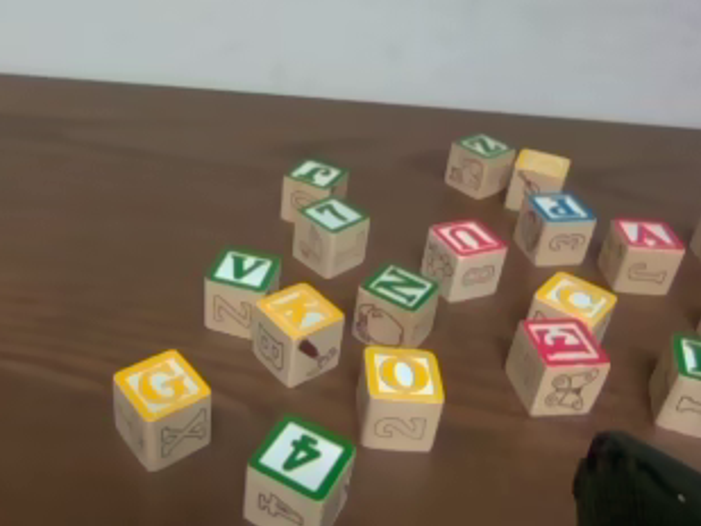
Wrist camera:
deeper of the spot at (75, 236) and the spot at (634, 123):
spot at (634, 123)
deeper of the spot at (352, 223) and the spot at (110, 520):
spot at (352, 223)
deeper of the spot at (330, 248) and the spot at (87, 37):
spot at (87, 37)
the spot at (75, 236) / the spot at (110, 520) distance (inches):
7.6
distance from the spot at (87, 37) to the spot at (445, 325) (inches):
15.5
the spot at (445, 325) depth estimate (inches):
15.3
